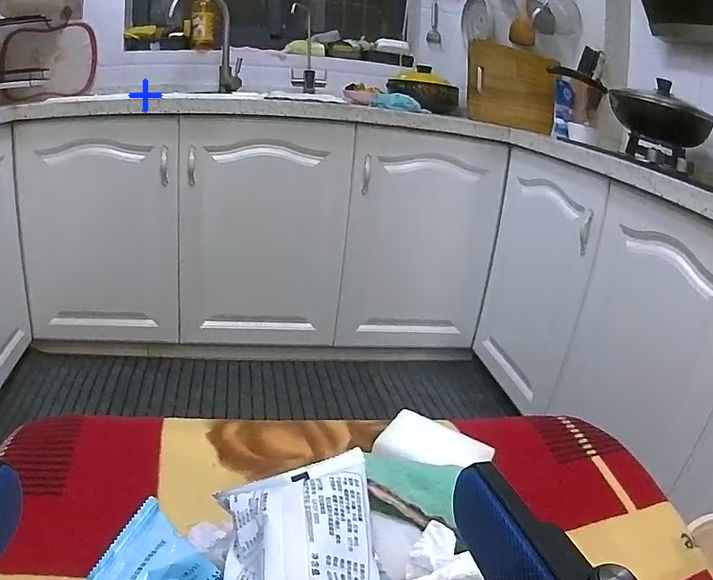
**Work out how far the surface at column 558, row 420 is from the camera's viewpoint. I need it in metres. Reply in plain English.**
The camera is separated from the surface at column 558, row 420 by 0.50 meters.

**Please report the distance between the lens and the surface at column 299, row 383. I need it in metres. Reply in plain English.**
From where the picture was taken, the surface at column 299, row 383 is about 1.45 meters away.

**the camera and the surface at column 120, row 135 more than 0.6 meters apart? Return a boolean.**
true

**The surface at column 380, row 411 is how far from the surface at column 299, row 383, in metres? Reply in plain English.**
The estimated distance from the surface at column 380, row 411 to the surface at column 299, row 383 is 0.25 meters.

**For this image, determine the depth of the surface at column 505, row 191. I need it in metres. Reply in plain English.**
The camera sees the surface at column 505, row 191 at a depth of 1.50 meters.

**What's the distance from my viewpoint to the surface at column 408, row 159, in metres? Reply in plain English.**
The z-distance from the camera to the surface at column 408, row 159 is 1.40 meters.

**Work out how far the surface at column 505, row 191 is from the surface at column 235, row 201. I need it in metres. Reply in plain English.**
The surface at column 505, row 191 and the surface at column 235, row 201 sit about 0.79 meters from each other.

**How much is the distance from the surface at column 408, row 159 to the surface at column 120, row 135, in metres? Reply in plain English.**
The estimated distance from the surface at column 120, row 135 to the surface at column 408, row 159 is 0.77 meters.

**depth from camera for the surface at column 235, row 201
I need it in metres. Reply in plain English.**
The distance between the lens and the surface at column 235, row 201 is 1.34 meters.

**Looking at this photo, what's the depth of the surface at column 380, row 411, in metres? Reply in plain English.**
In camera coordinates, the surface at column 380, row 411 has a depth of 1.38 meters.

